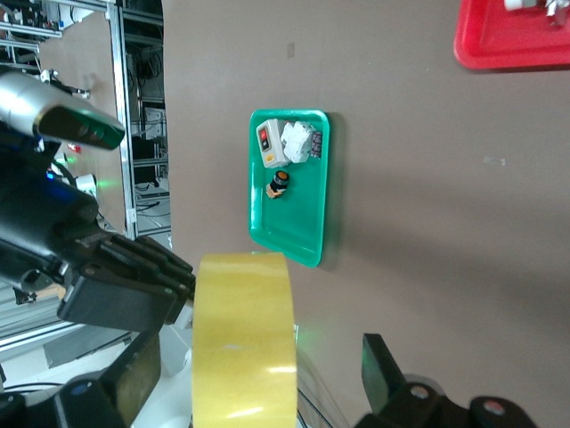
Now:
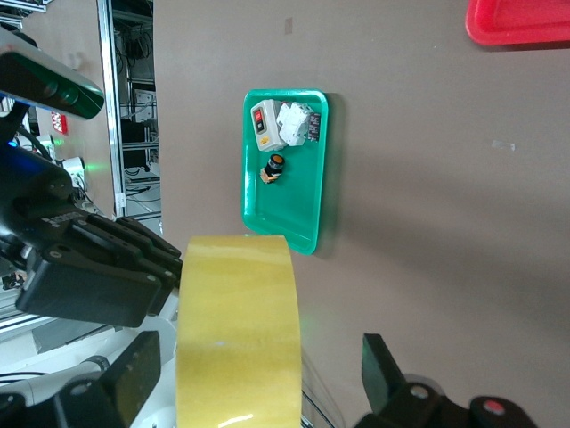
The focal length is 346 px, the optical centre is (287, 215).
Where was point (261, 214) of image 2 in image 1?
[267, 228]
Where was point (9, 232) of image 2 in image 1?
[49, 252]
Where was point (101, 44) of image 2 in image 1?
[113, 66]
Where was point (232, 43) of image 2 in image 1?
[237, 65]
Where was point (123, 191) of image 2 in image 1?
[134, 206]
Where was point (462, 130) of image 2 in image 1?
[455, 147]
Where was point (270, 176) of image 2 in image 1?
[275, 192]
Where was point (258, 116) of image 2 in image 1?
[263, 135]
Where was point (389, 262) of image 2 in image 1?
[391, 274]
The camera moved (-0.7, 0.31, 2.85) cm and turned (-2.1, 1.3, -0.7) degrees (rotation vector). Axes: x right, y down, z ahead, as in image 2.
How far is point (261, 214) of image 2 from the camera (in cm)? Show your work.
In image 1: (267, 228)
Lens distortion: small
Without the rotation = (267, 228) rotated by (2.1, -1.3, 0.7) degrees = (259, 215)
Shift in x = 259 - 261 = -2 px, too small to triangulate
Depth by eye ~ 87.5 cm
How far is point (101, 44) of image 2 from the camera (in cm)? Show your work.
In image 1: (113, 66)
Lens distortion: small
Without the rotation = (113, 66) rotated by (2.1, -1.3, 0.7) degrees = (102, 47)
Shift in y = 47 - 44 = 3 px, too small to triangulate
Depth by eye ~ 168.3 cm
